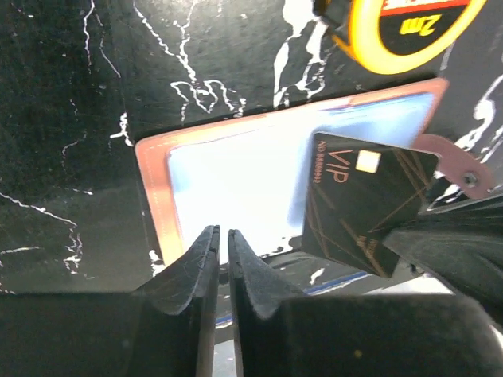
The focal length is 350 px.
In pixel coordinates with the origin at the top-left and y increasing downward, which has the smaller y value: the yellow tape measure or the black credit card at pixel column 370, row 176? the yellow tape measure
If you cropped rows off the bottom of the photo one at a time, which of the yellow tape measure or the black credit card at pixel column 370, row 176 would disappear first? the black credit card
